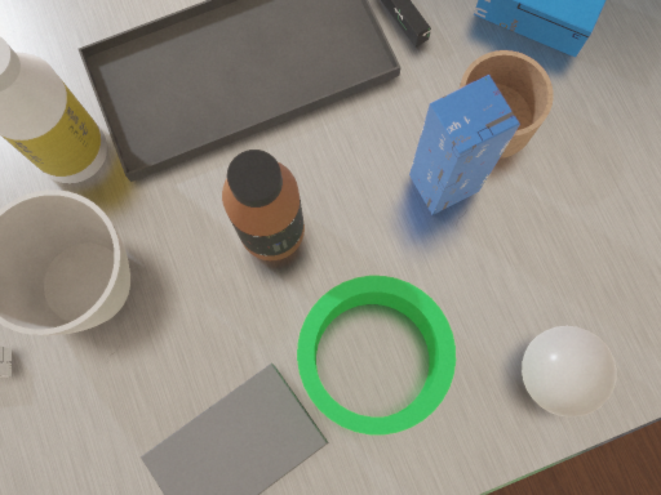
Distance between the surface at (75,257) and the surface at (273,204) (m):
0.172
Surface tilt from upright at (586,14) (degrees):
90
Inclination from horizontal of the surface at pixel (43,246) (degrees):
77
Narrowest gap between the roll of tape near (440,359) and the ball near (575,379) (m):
0.045
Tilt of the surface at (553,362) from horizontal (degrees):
35
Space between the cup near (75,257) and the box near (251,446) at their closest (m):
0.084
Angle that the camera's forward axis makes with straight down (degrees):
14
